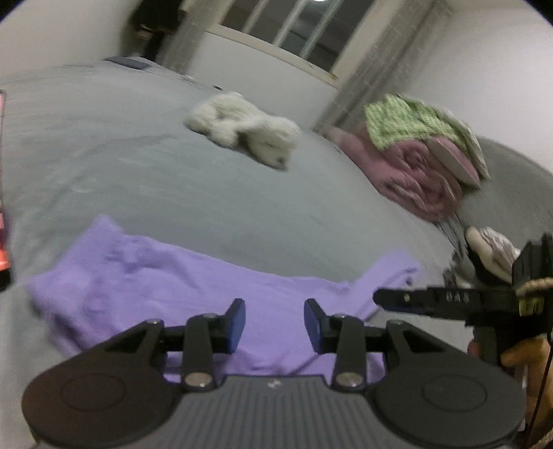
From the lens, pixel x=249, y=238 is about 32 centimetres away.
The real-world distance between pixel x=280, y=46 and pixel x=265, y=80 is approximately 43 centimetres.
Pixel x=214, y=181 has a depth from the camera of 39 centimetres.
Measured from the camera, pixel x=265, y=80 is 214 centimetres away.
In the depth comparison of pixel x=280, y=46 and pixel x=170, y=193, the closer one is pixel x=170, y=193.
